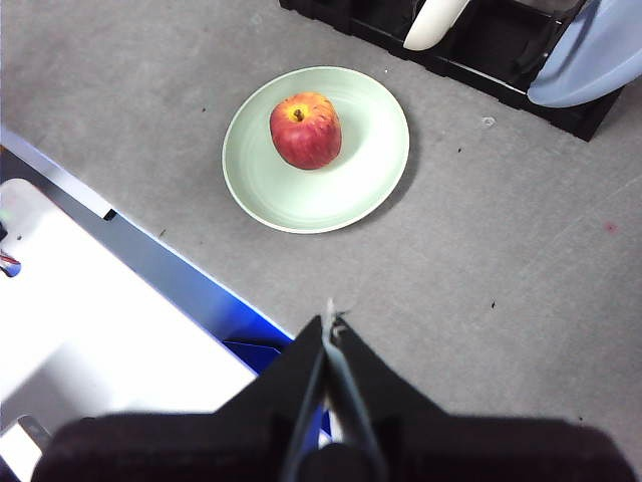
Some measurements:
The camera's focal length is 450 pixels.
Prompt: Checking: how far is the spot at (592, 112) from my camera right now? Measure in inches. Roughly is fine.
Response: 17 inches.

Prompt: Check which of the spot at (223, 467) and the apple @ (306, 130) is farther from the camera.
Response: The apple @ (306, 130).

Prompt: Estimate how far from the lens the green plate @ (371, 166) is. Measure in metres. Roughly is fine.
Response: 0.47 metres.

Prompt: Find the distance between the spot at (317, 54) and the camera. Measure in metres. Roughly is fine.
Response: 0.54 metres.

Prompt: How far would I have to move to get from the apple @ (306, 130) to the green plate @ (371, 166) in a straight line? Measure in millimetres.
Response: 85 millimetres.

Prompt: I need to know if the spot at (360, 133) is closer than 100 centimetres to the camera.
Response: Yes.

